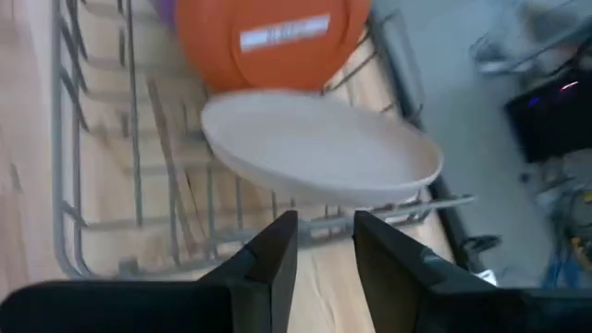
Input: Are my fingertips within 0.4 m of the rack at <130, 103>?
Output: Yes.
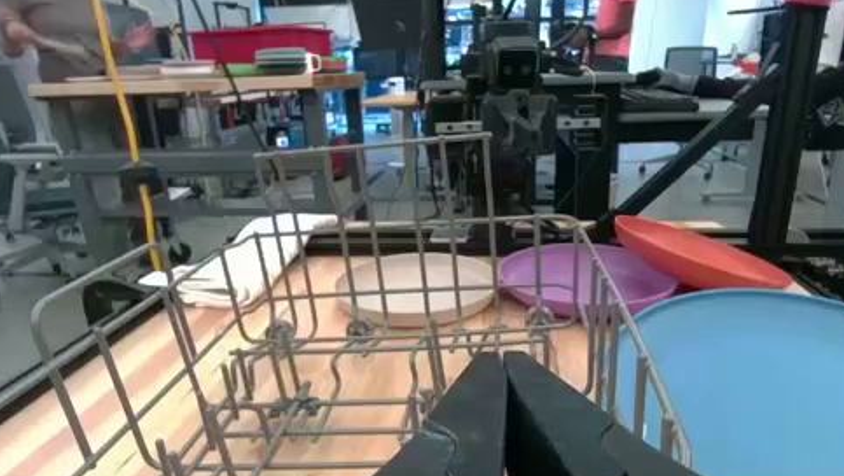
Input: Are my fingertips within 0.6 m of the plate at <829, 401>?
Output: Yes.
